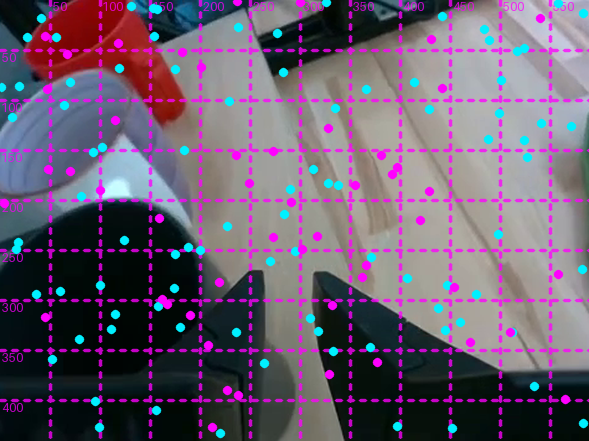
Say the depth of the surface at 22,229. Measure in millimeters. It's 1736 mm away.
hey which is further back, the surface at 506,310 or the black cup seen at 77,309 I'd go with the surface at 506,310.
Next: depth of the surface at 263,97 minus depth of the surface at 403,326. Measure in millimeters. 246 mm more distance.
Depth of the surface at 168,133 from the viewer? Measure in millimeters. Its depth is about 328 mm.
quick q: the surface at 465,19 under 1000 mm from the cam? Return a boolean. true
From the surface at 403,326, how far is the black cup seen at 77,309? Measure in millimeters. Somewhere around 114 mm.
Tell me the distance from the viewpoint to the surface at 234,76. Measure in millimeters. Its depth is about 346 mm.
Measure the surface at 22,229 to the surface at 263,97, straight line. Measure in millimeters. Just about 1869 mm.
